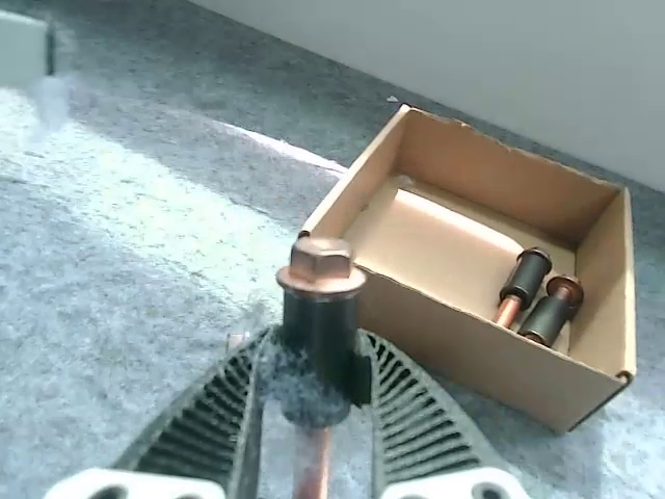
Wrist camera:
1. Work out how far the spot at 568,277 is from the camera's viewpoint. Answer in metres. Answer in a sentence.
The spot at 568,277 is at a depth of 0.270m.
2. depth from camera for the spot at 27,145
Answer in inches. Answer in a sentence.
The range from the camera to the spot at 27,145 is 11.7in.
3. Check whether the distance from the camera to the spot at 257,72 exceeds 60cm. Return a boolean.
false
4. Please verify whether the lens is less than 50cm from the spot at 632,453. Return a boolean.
true
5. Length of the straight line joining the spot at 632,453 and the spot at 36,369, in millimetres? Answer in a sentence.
The distance separating the spot at 632,453 and the spot at 36,369 is roughly 268mm.
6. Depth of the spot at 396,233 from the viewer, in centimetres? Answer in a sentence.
The camera sees the spot at 396,233 at a depth of 29.7cm.
